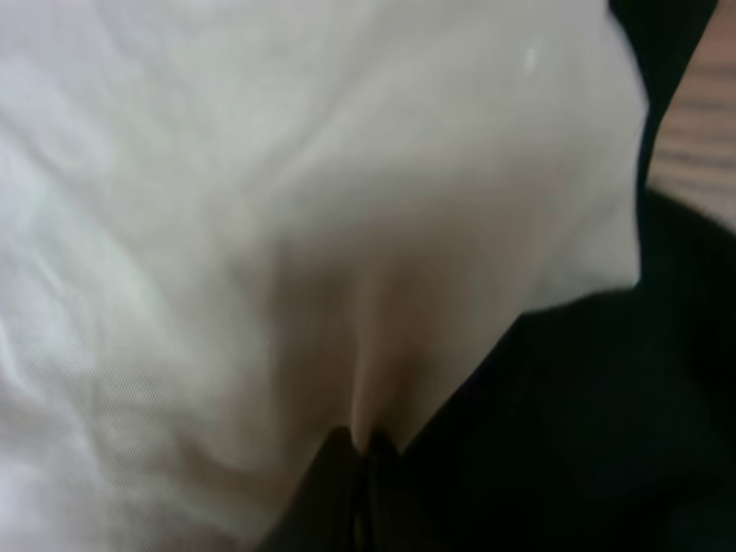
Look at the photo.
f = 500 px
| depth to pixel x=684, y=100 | 0.125 m |
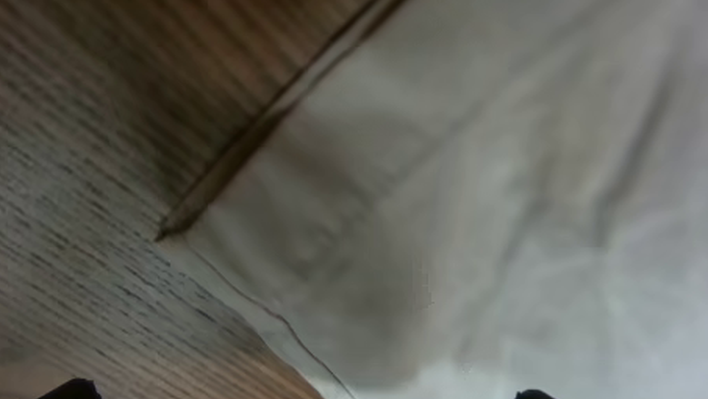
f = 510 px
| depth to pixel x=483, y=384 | 0.160 m |
